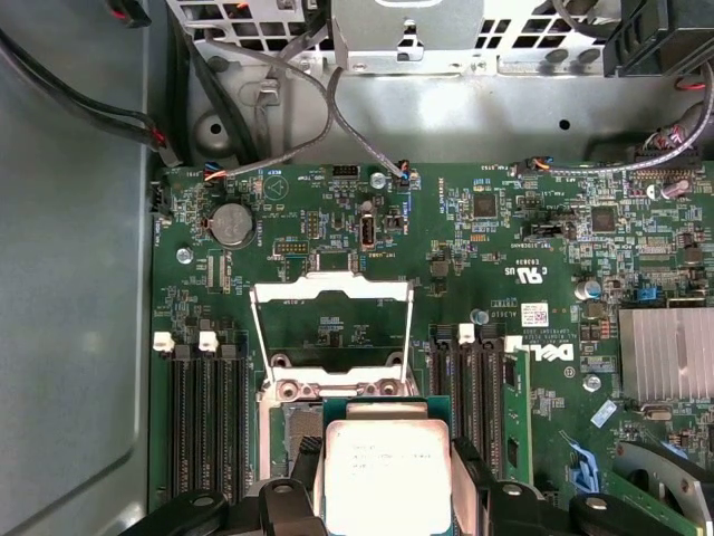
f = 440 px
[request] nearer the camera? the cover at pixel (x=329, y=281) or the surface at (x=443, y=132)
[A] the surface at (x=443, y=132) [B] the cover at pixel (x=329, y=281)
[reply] B
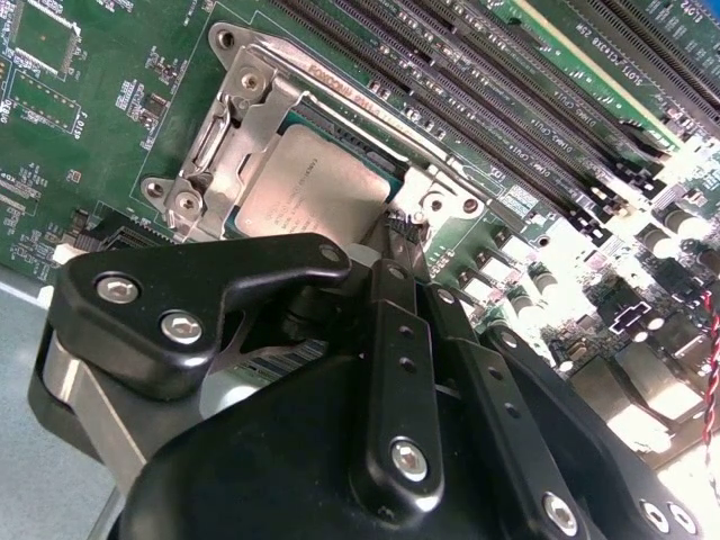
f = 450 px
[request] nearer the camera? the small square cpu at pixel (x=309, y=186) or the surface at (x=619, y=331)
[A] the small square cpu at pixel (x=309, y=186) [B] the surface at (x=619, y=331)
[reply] A
